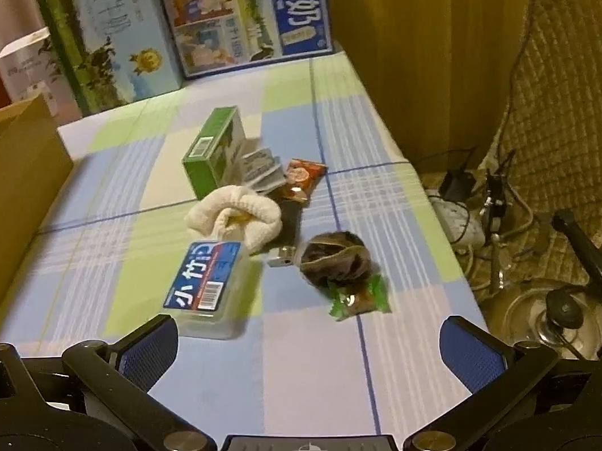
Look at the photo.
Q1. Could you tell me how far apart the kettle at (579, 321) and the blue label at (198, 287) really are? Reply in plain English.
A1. Approximately 386mm.

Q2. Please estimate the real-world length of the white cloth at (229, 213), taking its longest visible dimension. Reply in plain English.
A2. My estimate is 83mm.

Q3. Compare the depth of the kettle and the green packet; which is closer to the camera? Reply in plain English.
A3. The nearer one is the green packet.

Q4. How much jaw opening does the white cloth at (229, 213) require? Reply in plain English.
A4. Something like 50mm.

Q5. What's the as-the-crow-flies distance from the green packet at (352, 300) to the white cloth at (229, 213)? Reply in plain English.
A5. My estimate is 135mm.

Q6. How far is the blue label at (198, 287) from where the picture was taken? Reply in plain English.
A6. The blue label at (198, 287) sits about 326mm away.

